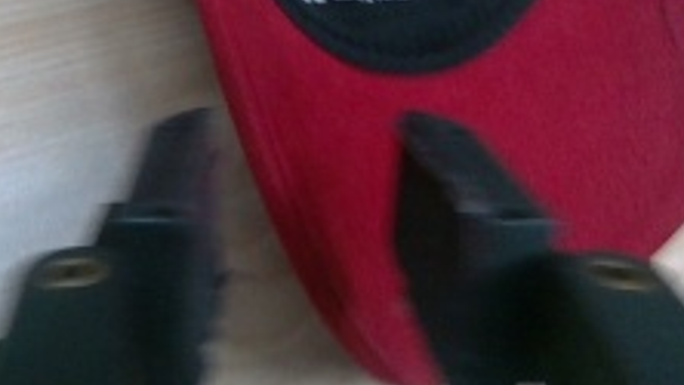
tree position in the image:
not found
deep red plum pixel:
deep red plum not visible
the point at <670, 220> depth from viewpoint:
8.1in
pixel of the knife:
not in view
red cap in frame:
1
